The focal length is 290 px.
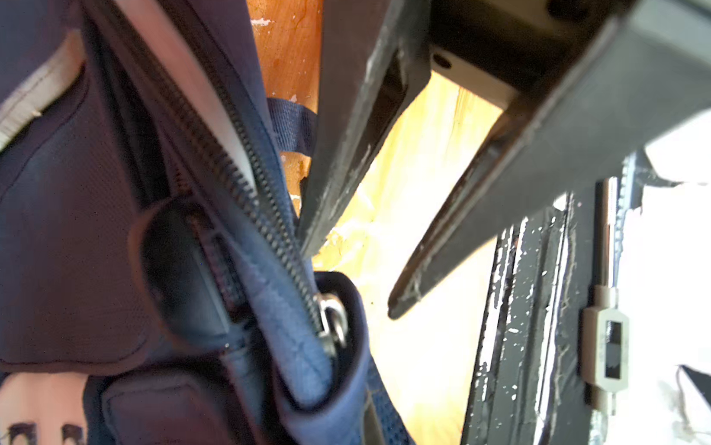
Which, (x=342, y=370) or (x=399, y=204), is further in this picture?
(x=399, y=204)

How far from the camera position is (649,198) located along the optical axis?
0.322m

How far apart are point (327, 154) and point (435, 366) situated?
0.870 feet

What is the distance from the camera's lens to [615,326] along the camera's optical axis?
284 millimetres

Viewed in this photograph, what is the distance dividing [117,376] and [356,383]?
133 mm

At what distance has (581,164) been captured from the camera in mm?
56

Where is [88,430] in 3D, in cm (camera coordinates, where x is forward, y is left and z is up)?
(13.9, 13.3, -9.6)

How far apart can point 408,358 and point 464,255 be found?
23.7cm

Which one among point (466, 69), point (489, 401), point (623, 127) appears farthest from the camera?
point (489, 401)

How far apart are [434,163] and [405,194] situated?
0.145 ft

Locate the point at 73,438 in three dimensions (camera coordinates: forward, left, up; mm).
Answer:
(142, 144, -103)

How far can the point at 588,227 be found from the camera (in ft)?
1.018

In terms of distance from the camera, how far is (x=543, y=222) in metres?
0.309

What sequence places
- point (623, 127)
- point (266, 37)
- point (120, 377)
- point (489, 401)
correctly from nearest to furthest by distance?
point (623, 127), point (120, 377), point (489, 401), point (266, 37)

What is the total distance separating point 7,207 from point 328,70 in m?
0.189

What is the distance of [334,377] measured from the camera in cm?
6.5

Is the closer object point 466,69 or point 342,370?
point 342,370

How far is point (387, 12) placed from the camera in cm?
5.7

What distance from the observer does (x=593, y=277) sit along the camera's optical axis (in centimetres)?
30.3

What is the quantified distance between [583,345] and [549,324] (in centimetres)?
3.4

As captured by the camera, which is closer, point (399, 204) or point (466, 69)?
point (466, 69)

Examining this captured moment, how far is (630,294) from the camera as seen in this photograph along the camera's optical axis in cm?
30.6

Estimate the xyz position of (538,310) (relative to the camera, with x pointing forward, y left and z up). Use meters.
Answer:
(0.295, -0.180, -0.082)
